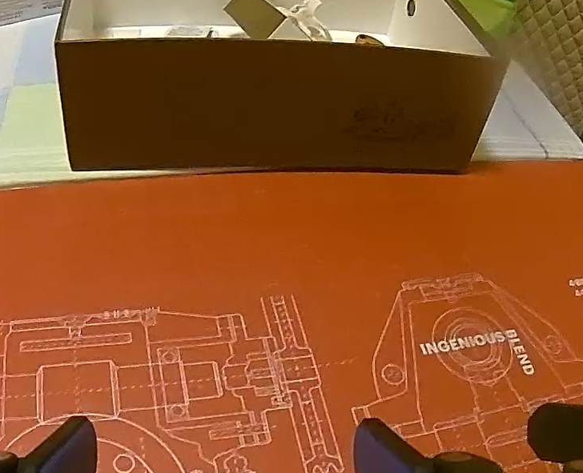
Operator: How far into the scene is the point at column 198, row 112, counting from the camera?
(1) 66.0 cm
(2) 43.2 cm
Robot: (2) 43.2 cm
Operator: Estimate the distance from the camera to the point at column 523, row 417.
(1) 23.7 cm
(2) 36.1 cm
Robot: (2) 36.1 cm
Operator: Let me know whether the point at column 471, row 406 is farther from the camera than 60 cm.
(1) Yes
(2) No
Robot: (2) No
Operator: Let me check the distance from the point at column 198, row 112 to the point at column 130, row 248.
(1) 11.2 cm
(2) 21.7 cm
Robot: (1) 11.2 cm
Operator: Determine whether the point at column 57, row 242 is located at a distance greater than 30 cm from the camera.
(1) Yes
(2) No
Robot: (1) Yes
Operator: How far is the point at column 57, row 242 to the point at column 66, row 307?
(1) 9.9 cm
(2) 3.5 cm
(3) 5.9 cm
(4) 2.1 cm
Robot: (3) 5.9 cm
